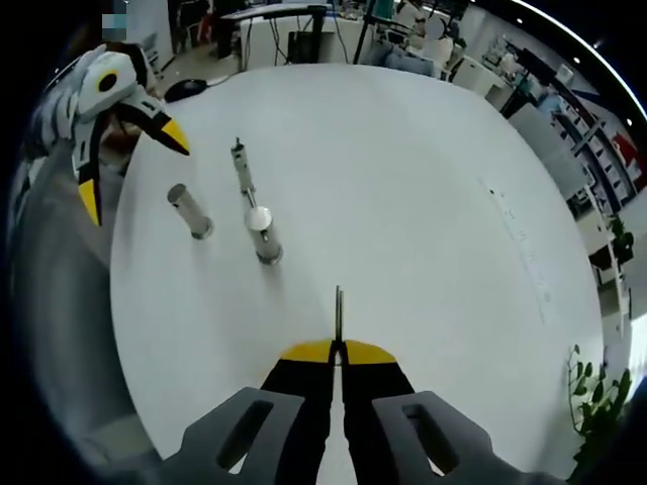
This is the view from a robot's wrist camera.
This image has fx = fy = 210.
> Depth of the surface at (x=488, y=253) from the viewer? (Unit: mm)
Approximately 243 millimeters.
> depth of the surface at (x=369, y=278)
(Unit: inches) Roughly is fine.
8 inches or so.
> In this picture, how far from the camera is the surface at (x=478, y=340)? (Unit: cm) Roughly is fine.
About 19 centimeters from the camera.
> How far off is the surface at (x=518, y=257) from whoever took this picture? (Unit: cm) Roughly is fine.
The camera is 25 centimeters from the surface at (x=518, y=257).
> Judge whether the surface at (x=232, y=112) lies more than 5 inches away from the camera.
yes
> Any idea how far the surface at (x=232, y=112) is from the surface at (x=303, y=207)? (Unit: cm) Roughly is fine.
It's about 24 centimeters.
